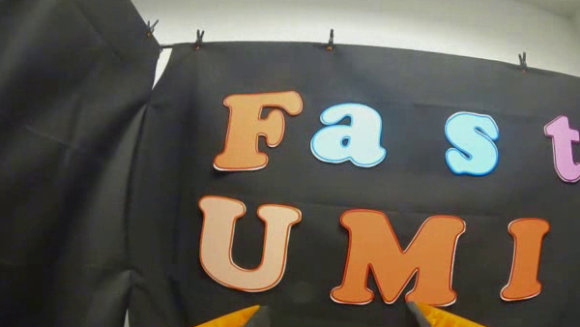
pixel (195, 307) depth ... 67.4cm.
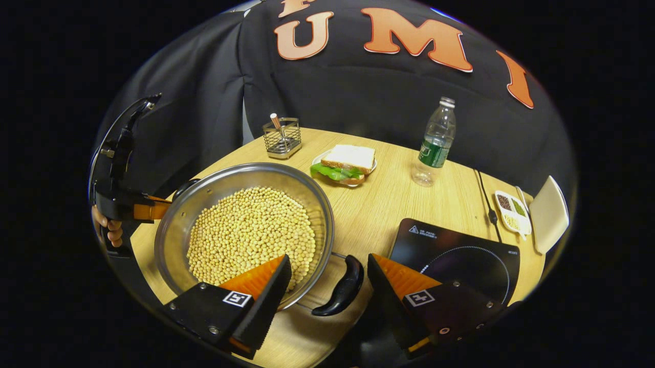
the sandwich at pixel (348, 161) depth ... 33.4cm.
